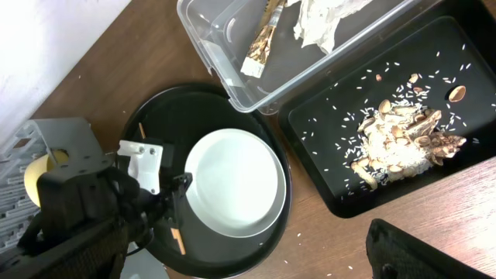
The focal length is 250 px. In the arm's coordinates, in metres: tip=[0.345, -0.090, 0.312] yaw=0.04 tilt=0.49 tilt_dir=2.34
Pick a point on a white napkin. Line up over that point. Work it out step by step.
White napkin: at (322, 12)
Spot straight below the gripper: (314, 148)
Gap right in the picture ≈ 0.009 m
Gap up in the picture ≈ 0.195 m
Picture right, in the arm's axes = (cos(yaw), sin(yaw)) = (cos(0.04), sin(0.04)) = (0.999, 0.040)
Picture up, in the arm's axes = (-sin(yaw), cos(yaw)) = (-0.040, 0.999)
Move = gap right · picture right + gap up · picture up = 0.009 · (0.999, 0.040) + 0.195 · (-0.040, 0.999) = (0.001, 0.195) m
Goal = tip + move = (0.345, -0.090) + (0.001, 0.195) = (0.346, 0.105) m
Length of the move = √(0.001² + 0.195²) = 0.195 m
Already lined up (within 0.02 m)? 0.195 ≥ 0.02, so no
